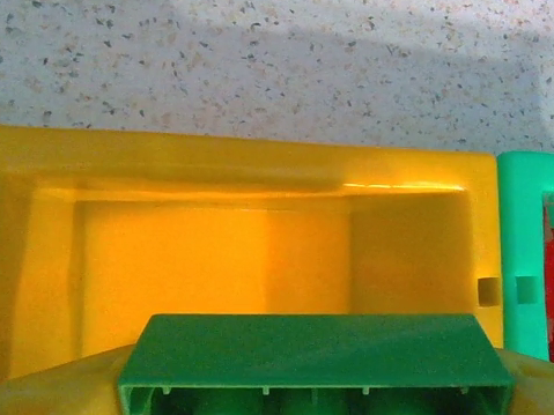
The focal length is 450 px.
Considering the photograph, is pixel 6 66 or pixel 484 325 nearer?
pixel 484 325

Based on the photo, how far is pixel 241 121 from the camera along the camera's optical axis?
0.178m

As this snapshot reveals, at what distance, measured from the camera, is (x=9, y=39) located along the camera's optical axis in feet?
0.536

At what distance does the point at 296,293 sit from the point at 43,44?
0.423ft

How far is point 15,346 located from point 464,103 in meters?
0.190

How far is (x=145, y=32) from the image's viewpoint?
6.82 inches

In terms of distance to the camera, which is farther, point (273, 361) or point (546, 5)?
point (546, 5)

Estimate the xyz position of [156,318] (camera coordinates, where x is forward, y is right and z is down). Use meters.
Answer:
(0.088, -0.023, 0.021)

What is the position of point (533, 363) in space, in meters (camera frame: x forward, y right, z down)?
(0.078, 0.046, 0.028)

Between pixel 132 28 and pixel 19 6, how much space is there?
38 mm

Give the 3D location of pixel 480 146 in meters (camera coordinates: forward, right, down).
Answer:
(0.200, 0.093, -0.028)

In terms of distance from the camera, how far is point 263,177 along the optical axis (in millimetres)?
98

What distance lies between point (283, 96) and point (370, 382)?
13.4 cm

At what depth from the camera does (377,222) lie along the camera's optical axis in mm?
155

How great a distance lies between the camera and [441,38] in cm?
20.0

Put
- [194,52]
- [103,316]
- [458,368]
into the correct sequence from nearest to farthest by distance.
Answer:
[458,368] → [103,316] → [194,52]

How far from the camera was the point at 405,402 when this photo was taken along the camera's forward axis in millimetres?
78

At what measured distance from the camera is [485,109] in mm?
202

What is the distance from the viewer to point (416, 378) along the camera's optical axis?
0.072 metres

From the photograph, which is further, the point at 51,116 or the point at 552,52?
the point at 552,52

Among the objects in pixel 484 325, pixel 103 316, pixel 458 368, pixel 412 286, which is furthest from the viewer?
pixel 103 316

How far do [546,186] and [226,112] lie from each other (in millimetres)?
115

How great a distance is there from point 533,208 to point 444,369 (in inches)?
2.32
